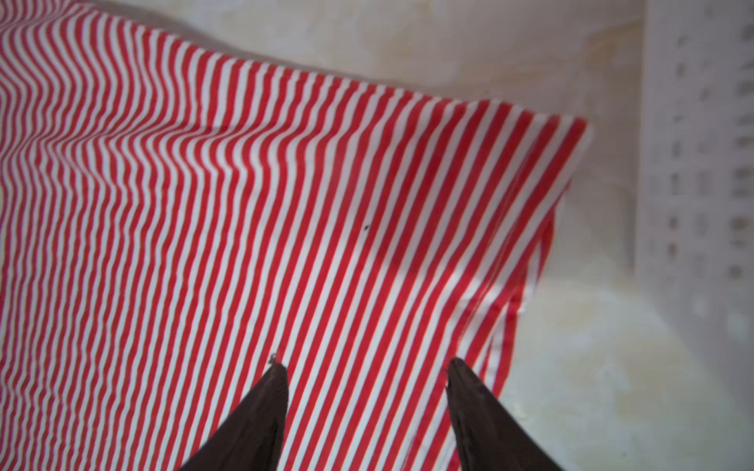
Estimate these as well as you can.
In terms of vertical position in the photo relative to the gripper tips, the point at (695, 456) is further down.
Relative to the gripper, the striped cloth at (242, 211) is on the left.
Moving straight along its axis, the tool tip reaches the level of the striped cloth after 86 millimeters.
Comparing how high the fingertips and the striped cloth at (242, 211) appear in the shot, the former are lower.
